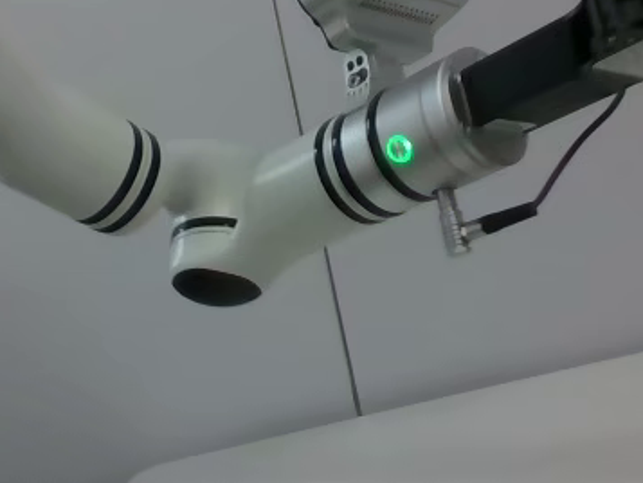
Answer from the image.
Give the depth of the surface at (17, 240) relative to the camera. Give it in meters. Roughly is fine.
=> around 0.83 meters
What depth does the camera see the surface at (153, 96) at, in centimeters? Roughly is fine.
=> around 84 centimeters
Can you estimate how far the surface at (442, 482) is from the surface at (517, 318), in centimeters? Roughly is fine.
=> around 24 centimeters
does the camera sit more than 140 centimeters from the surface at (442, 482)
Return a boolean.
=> false
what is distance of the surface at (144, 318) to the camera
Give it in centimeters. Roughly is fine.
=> around 86 centimeters
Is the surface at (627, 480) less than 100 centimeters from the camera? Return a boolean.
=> true
